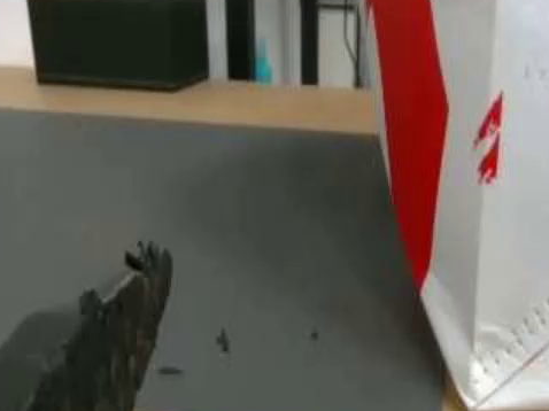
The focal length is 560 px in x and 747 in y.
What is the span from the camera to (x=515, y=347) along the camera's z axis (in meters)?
0.241

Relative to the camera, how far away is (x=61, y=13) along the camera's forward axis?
92.5 cm

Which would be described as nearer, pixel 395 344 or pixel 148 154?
pixel 395 344

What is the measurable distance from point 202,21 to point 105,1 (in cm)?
14.6

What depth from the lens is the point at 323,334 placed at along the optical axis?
32.1 centimetres

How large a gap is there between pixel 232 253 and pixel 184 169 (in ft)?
0.566

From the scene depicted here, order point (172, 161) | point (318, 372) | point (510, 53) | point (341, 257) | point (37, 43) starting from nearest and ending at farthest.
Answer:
point (510, 53)
point (318, 372)
point (341, 257)
point (172, 161)
point (37, 43)

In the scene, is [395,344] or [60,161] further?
[60,161]

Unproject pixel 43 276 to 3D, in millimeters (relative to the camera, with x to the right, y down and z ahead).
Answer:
(-155, 37, 401)

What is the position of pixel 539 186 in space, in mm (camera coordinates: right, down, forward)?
(111, -7, 223)

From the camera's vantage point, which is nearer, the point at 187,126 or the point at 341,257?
the point at 341,257

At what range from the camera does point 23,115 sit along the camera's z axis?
0.748 m

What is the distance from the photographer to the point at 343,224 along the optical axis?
0.453m

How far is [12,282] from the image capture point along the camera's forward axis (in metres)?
0.398

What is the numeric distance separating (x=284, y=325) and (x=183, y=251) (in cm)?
11.2

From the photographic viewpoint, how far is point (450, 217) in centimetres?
24.4

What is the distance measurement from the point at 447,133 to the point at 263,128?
0.468 metres

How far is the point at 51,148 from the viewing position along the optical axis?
2.082 feet

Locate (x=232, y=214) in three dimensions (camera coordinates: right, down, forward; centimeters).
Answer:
(-3.4, 0.6, 47.4)

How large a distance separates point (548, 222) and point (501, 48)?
59 mm

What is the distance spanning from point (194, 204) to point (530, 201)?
0.317 metres

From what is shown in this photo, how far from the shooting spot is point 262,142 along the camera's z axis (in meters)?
0.639

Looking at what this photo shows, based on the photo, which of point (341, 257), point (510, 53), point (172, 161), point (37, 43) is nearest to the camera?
point (510, 53)
